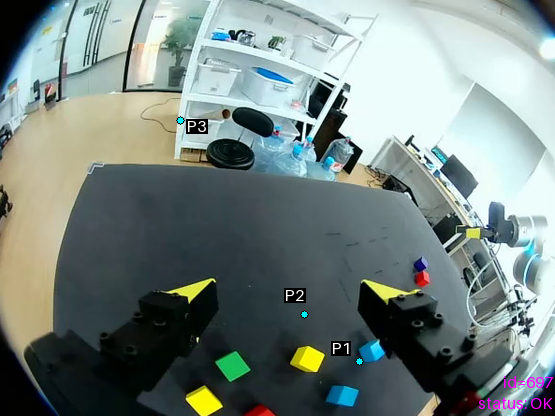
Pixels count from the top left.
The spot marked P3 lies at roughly 122.5 cm from the camera.
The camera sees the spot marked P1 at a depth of 23.2 cm.
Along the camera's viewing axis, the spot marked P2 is 27.1 cm out.
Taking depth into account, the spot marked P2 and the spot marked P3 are 147.0 cm apart.
